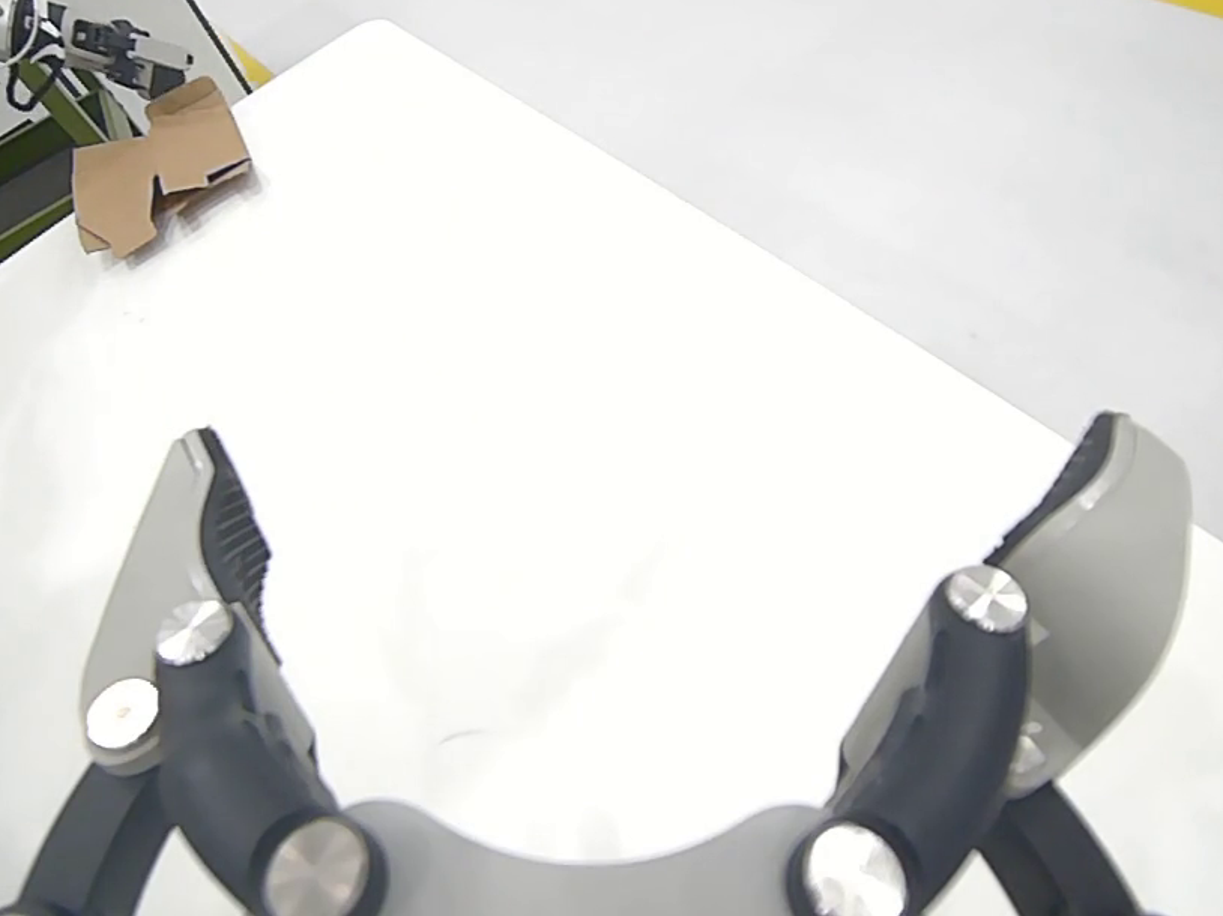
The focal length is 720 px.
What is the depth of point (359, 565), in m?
0.384
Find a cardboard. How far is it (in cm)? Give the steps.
Location: (193, 147)
Edges: (77, 217), (233, 121)
Span in pixels = sqrt((233 - 77)^2 + (217 - 121)^2) = 183 px
Real span: about 15.3 cm
Depth = focal length * real span / span in pixels = 720 * 15.3 / 183 = 60.2 cm
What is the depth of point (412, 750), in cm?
32.4
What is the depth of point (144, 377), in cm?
50.3
